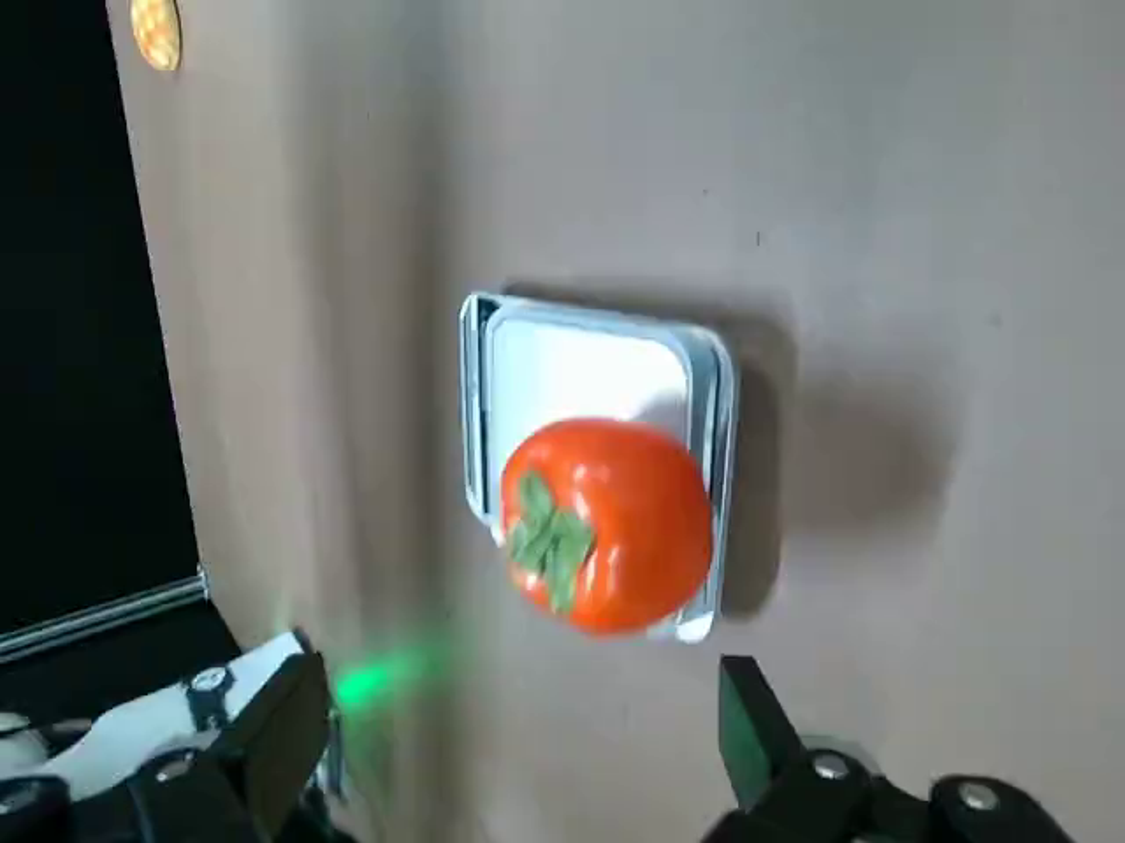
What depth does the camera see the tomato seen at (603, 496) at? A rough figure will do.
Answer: It's about 9 inches away.
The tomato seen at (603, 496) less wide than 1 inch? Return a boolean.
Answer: False
